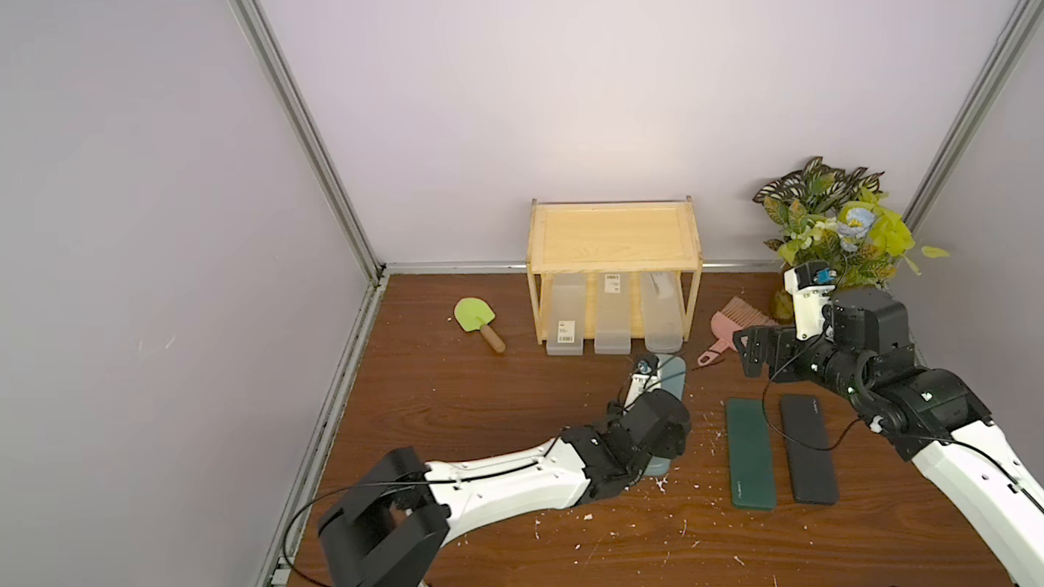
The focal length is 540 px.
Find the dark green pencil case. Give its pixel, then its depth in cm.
(751, 464), 90.3 cm
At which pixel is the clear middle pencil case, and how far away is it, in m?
(612, 292), 1.134 m
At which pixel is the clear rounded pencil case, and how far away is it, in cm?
(661, 293), 114.6 cm
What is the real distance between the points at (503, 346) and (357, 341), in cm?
35.0
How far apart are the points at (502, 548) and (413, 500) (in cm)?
41.7
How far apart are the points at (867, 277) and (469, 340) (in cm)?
76.0
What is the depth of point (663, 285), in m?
1.151
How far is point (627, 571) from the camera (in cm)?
82.3
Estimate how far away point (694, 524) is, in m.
0.865
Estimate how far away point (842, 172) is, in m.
1.025
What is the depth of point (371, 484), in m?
0.471
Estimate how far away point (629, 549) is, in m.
0.840
